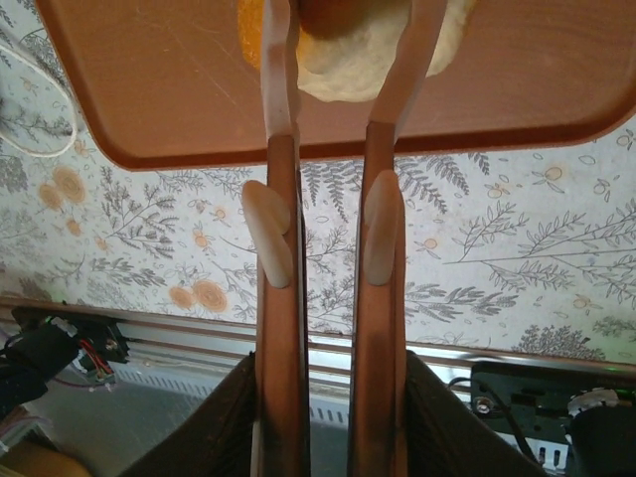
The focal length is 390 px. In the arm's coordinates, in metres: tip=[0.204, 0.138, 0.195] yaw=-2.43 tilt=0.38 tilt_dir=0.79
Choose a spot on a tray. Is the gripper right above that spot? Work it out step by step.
Tray: pixel (542, 74)
Spot straight below the gripper: (327, 371)
Error right in the image ~ 0.053 m
Error up in the image ~ 0.054 m
Image right, in the arm's axes = (cos(yaw), sin(yaw)) = (cos(-2.43), sin(-2.43)) = (-0.757, -0.653)
Image up, in the arm's axes = (-sin(yaw), cos(yaw)) = (0.653, -0.757)
Move = error right * image right + error up * image up = 0.053 * (-0.757, -0.653) + 0.054 * (0.653, -0.757) = (-0.005, -0.075) m
Goal = tip + move = (0.204, 0.138) + (-0.005, -0.075) = (0.199, 0.063) m
Length of the move = sqrt((-0.005)**2 + (-0.075)**2) = 0.075 m
Lined up (within 0.02 m)? 0.075 >= 0.02, so no
